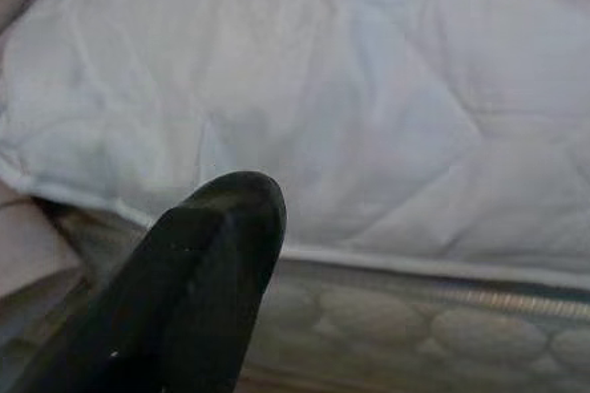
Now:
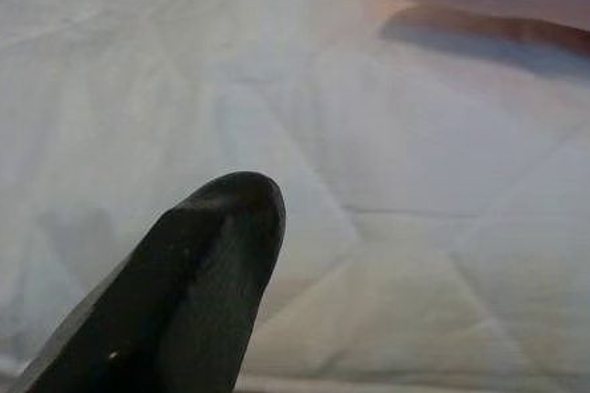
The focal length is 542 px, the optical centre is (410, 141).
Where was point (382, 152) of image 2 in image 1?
[501, 62]
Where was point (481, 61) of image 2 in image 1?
out of view
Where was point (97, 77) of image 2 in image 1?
[244, 3]
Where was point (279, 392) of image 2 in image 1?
[402, 273]
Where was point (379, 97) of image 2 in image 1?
[497, 17]
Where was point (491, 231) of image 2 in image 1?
out of view
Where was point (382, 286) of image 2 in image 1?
[501, 176]
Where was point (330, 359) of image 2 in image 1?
[450, 242]
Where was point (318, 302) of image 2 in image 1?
[443, 190]
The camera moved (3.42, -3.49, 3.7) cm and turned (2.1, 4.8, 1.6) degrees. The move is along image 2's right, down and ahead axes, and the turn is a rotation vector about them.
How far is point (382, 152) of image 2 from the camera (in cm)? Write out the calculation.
Same point in image 1: (501, 62)
Lens distortion: small
Corrected for the turn = (501, 62) rotated by (-2.1, -4.8, -1.6) degrees = (453, 81)
Disparity in x = 453 − 382 = 71 px
Pixels from centre = 453 − 410 = 43 px
Depth = (focal length × move right − pixels from centre × move ahead) ÷ disparity = (542 × 3.42 − 43 × 3.7) ÷ 71 = (1853.64 − 159.1) ÷ 71 = 1694.54 ÷ 71 = 23.9 cm
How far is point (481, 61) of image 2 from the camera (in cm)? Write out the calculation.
Same point in image 1: out of view, so can't triangulate
Depth by eye ≈ 25.5 cm
